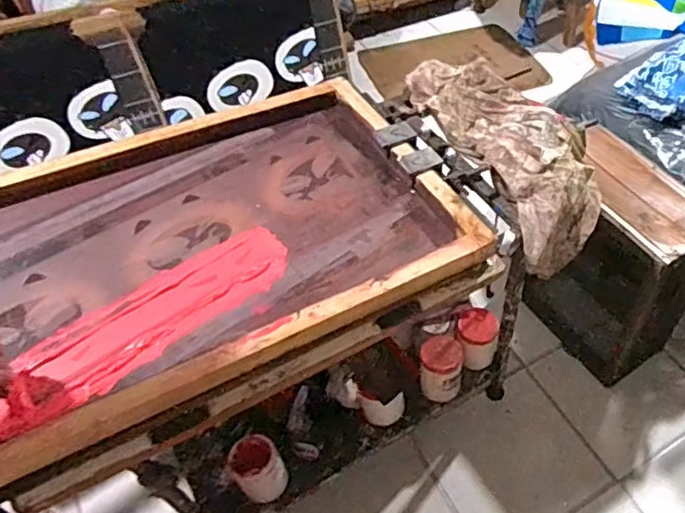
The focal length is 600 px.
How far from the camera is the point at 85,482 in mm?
918

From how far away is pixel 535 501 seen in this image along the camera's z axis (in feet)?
4.87

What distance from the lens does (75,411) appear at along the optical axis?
0.89 meters

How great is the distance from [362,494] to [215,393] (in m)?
0.73

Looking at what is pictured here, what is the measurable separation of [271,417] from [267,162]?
0.62 meters

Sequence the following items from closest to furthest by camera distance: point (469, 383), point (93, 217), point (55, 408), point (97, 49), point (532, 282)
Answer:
point (55, 408), point (93, 217), point (469, 383), point (532, 282), point (97, 49)

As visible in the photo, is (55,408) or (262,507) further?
(262,507)

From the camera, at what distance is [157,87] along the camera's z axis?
2.31 meters

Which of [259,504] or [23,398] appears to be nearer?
[23,398]

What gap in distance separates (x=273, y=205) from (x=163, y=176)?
0.748ft

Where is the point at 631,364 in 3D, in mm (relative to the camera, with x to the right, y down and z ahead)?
(814, 305, 1572)

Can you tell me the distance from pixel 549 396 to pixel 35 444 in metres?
1.34

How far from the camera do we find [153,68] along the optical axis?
7.440 ft

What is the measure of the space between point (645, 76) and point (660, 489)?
3.682 ft

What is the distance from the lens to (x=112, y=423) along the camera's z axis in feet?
2.88

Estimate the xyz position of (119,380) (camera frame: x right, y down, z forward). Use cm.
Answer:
(-32.3, 18.5, 95.7)

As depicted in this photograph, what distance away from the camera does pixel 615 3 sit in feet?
6.72

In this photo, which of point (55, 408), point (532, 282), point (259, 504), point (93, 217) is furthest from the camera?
point (532, 282)

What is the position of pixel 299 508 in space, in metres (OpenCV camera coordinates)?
(-0.093, 0.594, 1.446)

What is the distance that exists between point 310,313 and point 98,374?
0.32 meters

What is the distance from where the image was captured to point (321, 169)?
1220mm

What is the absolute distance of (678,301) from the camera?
4.793 feet

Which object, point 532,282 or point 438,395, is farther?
point 532,282
